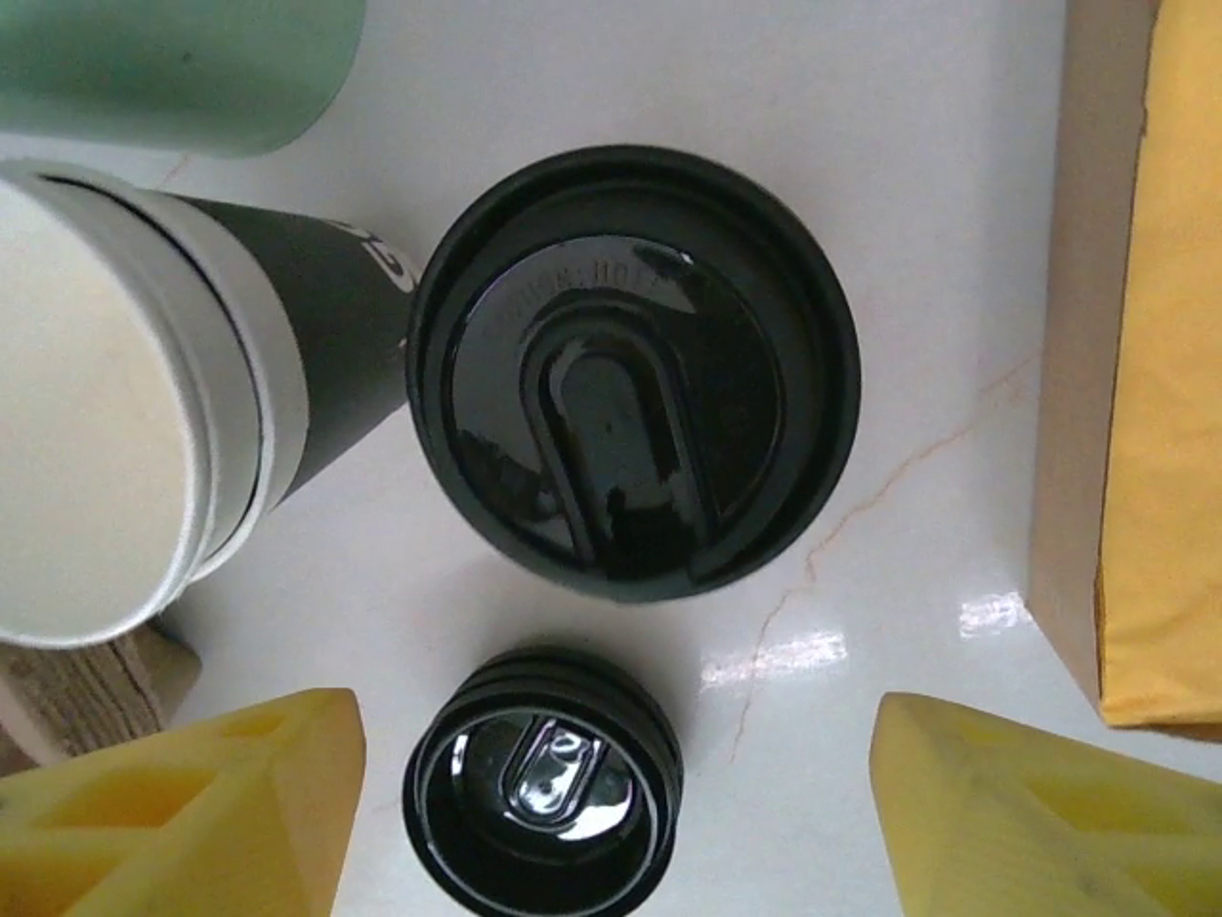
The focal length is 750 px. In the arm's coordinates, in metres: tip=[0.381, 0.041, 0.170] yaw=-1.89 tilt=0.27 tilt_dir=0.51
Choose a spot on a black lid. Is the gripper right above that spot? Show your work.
Black lid: pixel (629, 373)
Spot straight below the gripper: (665, 574)
Error right in the picture ≈ -0.008 m
Error up in the picture ≈ 0.036 m
Picture right, in the arm's axes = (cos(yaw), sin(yaw)) = (cos(-1.89), sin(-1.89)) = (-0.314, -0.949)
Picture up, in the arm's axes = (-sin(yaw), cos(yaw)) = (0.949, -0.314)
Move = error right × picture right + error up × picture up = -0.008 × (-0.314, -0.949) + 0.036 × (0.949, -0.314) = (0.037, -0.004) m
Goal = tip + move = (0.381, 0.041) + (0.037, -0.004) = (0.418, 0.037) m
Distance to move = √(0.037² + (-0.004)²) = 0.037 m
Lined up (within 0.02 m)? 0.037 ≥ 0.02, so no
